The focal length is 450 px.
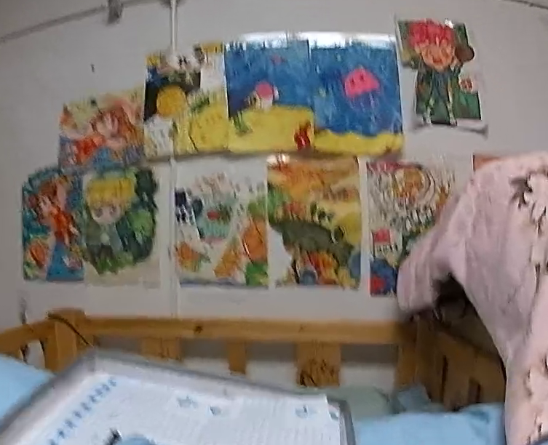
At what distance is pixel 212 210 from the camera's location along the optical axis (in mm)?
1262

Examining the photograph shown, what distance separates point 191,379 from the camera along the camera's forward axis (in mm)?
537

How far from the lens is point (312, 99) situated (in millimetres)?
1257

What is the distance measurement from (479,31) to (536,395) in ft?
4.031

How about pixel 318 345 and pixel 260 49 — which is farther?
pixel 260 49

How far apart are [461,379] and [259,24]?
1.118 metres

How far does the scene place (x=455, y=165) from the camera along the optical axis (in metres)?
1.202

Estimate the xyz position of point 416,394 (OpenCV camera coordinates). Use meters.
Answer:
(0.376, 0.419, 1.047)

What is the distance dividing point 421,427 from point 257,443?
0.188 m

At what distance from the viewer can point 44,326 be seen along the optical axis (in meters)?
1.140

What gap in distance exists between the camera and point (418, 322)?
1.102 m

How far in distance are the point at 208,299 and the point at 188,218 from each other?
0.238 metres

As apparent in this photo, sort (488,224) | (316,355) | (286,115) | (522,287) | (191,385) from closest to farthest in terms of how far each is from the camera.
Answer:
(522,287), (191,385), (488,224), (316,355), (286,115)

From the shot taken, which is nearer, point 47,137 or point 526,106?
point 526,106

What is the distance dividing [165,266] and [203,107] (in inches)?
19.06

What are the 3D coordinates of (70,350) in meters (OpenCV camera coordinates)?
(-0.602, 0.362, 1.186)

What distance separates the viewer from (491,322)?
518mm

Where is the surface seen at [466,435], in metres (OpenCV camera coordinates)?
(0.215, 0.213, 0.412)

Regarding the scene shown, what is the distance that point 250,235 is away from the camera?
4.085 feet

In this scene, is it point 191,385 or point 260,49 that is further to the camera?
point 260,49

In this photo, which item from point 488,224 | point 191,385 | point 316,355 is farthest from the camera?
point 316,355

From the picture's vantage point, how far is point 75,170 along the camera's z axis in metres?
1.322

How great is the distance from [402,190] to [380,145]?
140 mm
